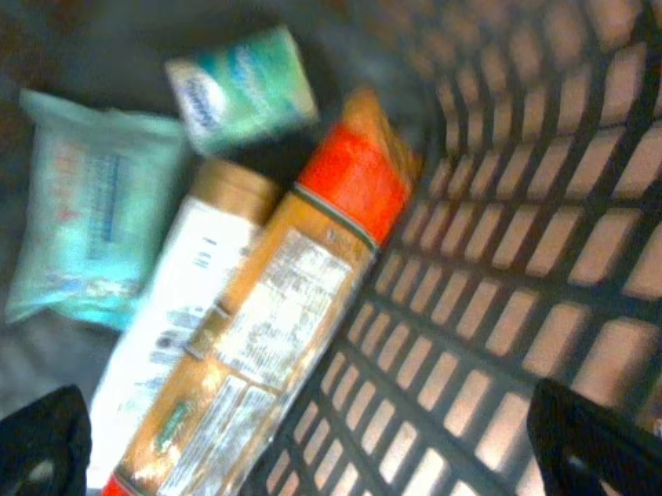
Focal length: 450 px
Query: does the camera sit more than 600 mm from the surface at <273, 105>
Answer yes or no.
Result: No
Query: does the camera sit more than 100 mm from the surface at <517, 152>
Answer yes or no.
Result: Yes
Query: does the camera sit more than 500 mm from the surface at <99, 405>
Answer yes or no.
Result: No
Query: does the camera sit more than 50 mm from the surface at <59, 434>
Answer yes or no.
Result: Yes
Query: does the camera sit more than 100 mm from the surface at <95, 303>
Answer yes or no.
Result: Yes
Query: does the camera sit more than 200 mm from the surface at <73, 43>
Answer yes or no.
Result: Yes
